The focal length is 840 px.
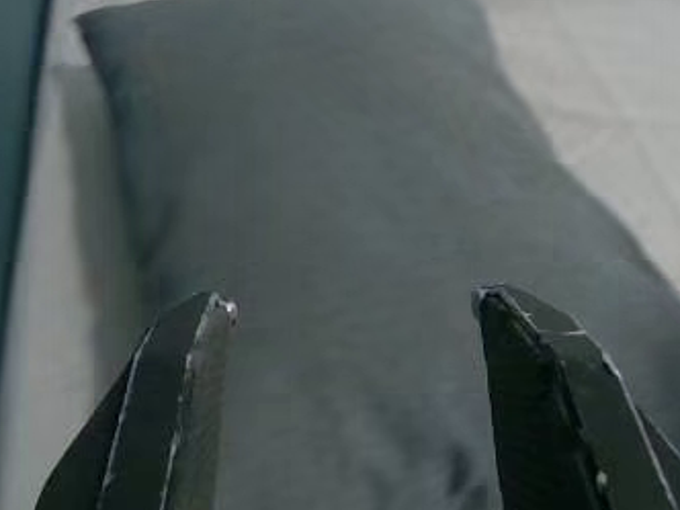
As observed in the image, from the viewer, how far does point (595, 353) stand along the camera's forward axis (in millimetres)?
89

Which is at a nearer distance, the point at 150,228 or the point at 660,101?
the point at 150,228

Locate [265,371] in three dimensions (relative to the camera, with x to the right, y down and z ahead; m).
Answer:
(-0.031, 0.047, 0.335)

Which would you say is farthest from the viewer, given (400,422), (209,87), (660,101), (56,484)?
(660,101)

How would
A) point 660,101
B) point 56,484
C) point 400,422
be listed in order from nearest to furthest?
point 56,484 < point 400,422 < point 660,101

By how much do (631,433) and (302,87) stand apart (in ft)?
1.176

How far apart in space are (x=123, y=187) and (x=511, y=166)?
0.667ft

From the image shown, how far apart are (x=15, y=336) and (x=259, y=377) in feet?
0.669

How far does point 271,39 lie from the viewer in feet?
1.483

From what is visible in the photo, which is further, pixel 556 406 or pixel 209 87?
pixel 209 87

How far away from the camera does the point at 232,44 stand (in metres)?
0.455

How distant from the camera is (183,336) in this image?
9.2 cm

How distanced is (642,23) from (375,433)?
1.362 feet

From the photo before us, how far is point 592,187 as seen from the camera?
1.668 feet

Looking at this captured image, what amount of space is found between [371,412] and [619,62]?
1.193 feet

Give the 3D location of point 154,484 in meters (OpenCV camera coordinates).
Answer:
(-0.016, 0.020, 0.073)

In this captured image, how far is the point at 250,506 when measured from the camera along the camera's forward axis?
0.321 meters

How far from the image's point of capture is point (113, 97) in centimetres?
47.5

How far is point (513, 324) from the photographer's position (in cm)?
9.8

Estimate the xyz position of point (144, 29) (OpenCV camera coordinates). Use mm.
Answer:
(-117, -134, 488)

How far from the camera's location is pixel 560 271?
14.16 inches

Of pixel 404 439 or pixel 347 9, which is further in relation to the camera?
pixel 347 9

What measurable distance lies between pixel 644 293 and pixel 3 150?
1.285 ft
